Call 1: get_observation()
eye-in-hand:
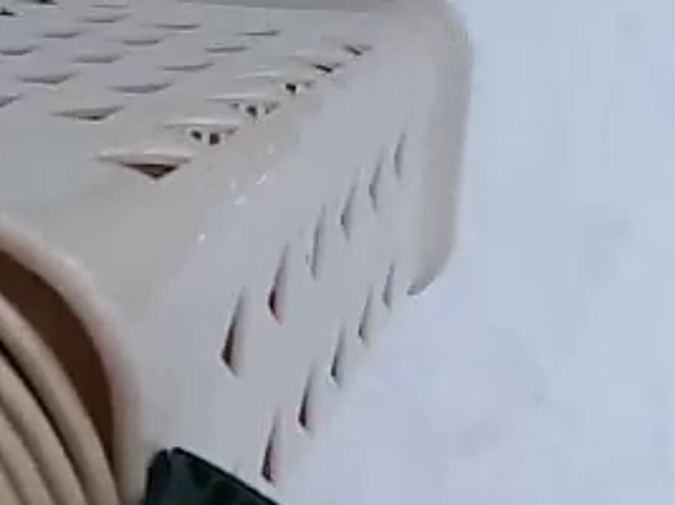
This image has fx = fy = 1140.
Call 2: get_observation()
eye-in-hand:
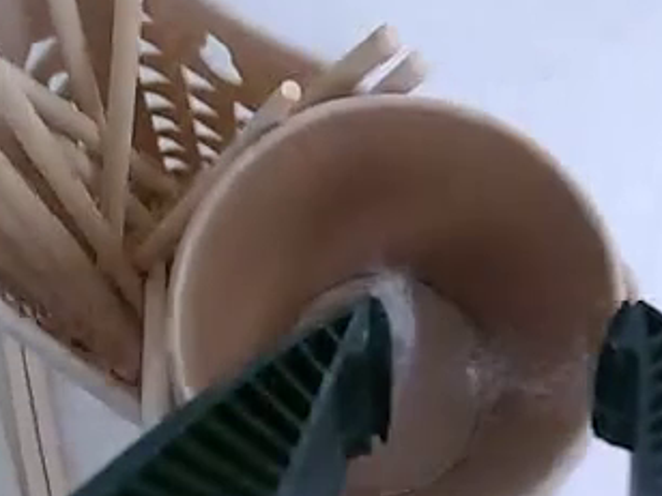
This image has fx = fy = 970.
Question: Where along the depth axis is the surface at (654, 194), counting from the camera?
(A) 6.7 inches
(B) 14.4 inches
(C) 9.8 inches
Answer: (B) 14.4 inches

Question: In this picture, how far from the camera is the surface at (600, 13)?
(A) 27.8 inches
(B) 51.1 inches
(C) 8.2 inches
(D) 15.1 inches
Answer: (D) 15.1 inches

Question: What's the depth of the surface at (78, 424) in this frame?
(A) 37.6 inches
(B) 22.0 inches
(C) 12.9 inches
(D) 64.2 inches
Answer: (C) 12.9 inches

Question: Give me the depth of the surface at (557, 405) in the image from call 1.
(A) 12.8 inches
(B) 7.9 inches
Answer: (A) 12.8 inches

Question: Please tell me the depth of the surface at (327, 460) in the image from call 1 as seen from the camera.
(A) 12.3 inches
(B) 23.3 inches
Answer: (A) 12.3 inches

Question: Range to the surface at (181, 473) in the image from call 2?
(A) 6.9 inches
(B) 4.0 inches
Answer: (B) 4.0 inches

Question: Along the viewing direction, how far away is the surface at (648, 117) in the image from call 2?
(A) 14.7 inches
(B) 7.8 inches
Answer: (A) 14.7 inches

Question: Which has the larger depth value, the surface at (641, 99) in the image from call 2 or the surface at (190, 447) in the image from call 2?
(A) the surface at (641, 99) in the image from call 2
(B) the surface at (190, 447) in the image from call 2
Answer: (A) the surface at (641, 99) in the image from call 2

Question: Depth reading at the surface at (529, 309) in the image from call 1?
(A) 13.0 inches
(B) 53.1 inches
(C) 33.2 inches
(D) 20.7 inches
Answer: (A) 13.0 inches

